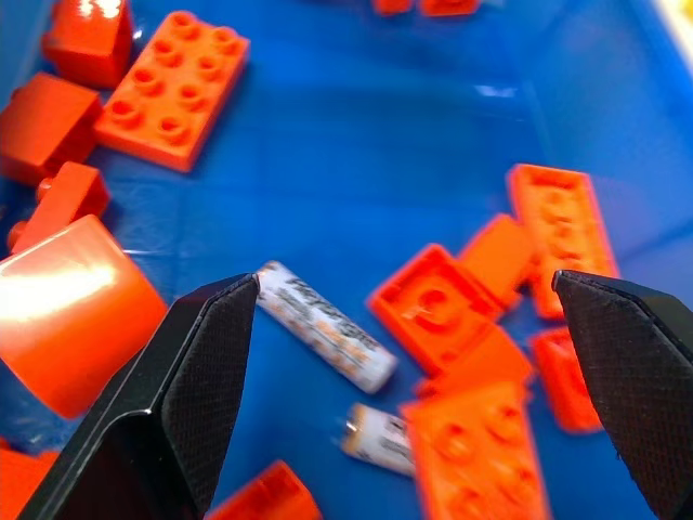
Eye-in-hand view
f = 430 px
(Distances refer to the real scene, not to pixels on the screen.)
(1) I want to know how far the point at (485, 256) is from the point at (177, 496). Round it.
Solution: About 5in.
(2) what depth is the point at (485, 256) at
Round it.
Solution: Depth: 6in.
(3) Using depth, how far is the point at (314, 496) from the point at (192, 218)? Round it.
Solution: approx 4in
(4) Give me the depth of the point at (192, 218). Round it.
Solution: I'd say 6in.
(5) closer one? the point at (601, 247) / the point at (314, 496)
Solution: Should be the point at (314, 496).
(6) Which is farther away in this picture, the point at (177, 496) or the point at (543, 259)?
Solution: That's the point at (543, 259).
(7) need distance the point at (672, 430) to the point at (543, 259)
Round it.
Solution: Estimated: 4in.
